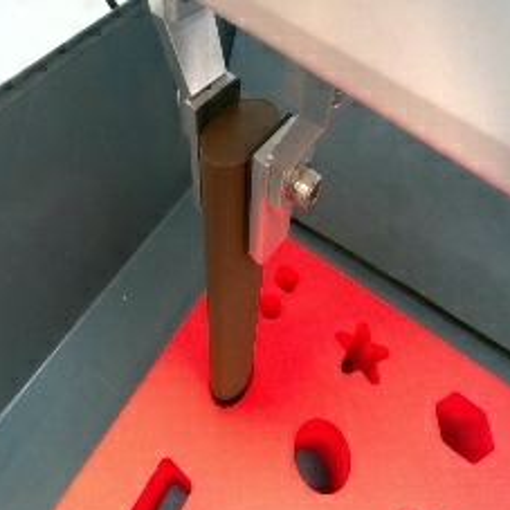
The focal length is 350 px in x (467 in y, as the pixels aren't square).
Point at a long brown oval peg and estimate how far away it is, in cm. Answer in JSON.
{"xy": [230, 142], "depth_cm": 11.6}
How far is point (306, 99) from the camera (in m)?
0.107
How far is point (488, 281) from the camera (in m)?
0.300
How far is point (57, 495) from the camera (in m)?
0.255
